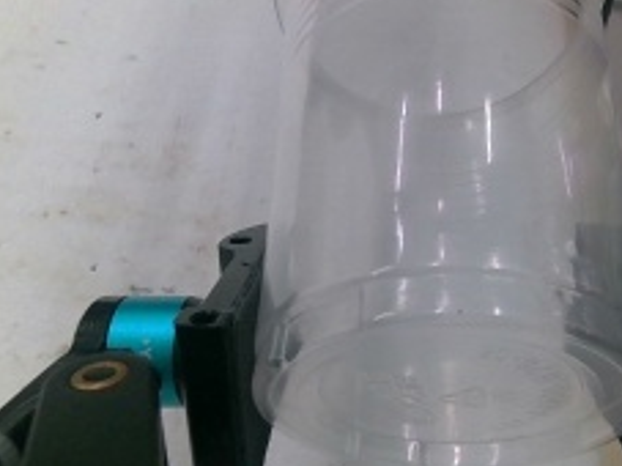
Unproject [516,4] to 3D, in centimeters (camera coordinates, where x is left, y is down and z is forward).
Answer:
(-2.9, -3.3, 8.4)

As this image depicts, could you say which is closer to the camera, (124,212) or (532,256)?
(532,256)

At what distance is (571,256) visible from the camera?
69 millimetres

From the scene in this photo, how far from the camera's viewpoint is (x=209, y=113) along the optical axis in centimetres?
25.8

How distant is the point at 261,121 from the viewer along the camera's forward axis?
0.26 m

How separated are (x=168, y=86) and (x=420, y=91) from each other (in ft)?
0.68

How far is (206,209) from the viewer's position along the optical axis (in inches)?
9.30

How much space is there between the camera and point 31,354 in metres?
0.21

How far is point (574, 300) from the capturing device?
67 millimetres

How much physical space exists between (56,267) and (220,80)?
4.03 inches

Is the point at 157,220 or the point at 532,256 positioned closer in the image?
the point at 532,256

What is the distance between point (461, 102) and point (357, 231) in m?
0.02

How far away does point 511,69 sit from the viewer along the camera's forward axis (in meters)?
0.08

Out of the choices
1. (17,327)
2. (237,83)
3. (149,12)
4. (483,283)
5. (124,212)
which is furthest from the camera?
(149,12)

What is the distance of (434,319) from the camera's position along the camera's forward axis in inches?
2.50

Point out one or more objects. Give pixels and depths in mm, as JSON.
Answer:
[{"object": "cup", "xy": [453, 250], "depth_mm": 67}]

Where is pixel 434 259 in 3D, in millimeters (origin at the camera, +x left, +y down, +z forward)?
(-14, 3, 66)

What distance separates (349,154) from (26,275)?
185 millimetres
